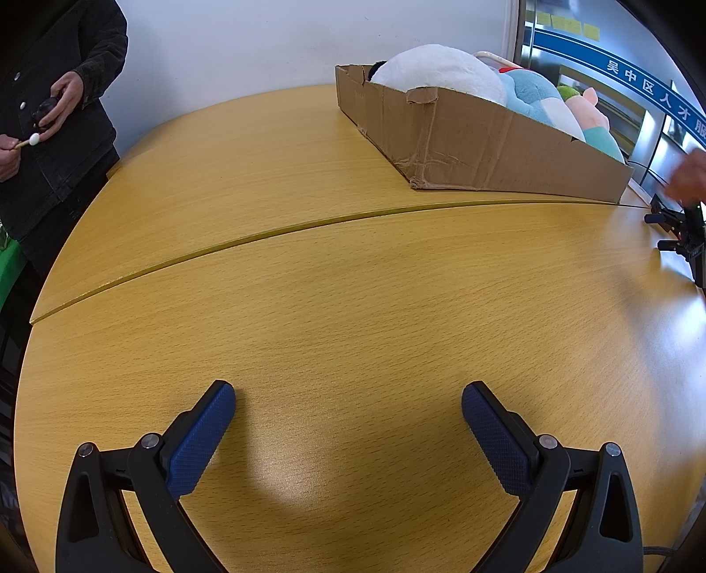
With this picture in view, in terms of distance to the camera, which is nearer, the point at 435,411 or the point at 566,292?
the point at 435,411

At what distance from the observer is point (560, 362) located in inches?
4.74

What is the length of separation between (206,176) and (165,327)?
200mm

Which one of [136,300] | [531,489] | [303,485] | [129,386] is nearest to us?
[531,489]

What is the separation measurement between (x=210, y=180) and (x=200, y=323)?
19.1 cm

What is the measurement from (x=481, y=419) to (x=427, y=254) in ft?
0.374

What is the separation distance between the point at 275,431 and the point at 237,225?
15.5 cm

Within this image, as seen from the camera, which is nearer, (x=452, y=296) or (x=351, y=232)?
(x=452, y=296)

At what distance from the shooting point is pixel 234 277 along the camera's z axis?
0.160m

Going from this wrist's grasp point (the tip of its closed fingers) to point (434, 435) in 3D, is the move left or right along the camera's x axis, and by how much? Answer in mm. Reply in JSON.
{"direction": "right", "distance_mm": 37}

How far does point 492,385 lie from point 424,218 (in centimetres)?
13.2

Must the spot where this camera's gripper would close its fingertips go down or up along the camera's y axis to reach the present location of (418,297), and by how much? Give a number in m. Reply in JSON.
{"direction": "up", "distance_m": 0.038}

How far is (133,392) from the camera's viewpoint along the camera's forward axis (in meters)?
0.111

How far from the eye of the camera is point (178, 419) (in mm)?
75

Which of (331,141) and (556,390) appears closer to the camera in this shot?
(556,390)

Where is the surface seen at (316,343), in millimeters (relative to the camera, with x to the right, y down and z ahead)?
(-17, 20, 133)

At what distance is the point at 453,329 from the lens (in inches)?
5.39

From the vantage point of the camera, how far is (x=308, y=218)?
0.634 feet

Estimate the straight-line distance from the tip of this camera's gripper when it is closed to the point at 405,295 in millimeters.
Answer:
54

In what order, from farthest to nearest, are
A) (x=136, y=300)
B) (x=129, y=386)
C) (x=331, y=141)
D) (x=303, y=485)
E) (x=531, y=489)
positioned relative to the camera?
(x=331, y=141), (x=136, y=300), (x=129, y=386), (x=303, y=485), (x=531, y=489)

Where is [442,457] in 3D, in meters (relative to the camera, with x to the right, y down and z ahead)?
(0.040, 0.067, 0.099)

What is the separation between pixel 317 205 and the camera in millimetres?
204

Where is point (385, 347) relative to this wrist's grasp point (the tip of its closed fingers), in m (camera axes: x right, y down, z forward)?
(0.017, -0.012, 0.001)

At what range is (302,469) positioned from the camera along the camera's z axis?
97 millimetres

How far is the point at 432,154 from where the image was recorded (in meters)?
0.184

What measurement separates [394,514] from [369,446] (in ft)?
0.108

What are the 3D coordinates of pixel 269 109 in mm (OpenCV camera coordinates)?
(-167, -399, 434)
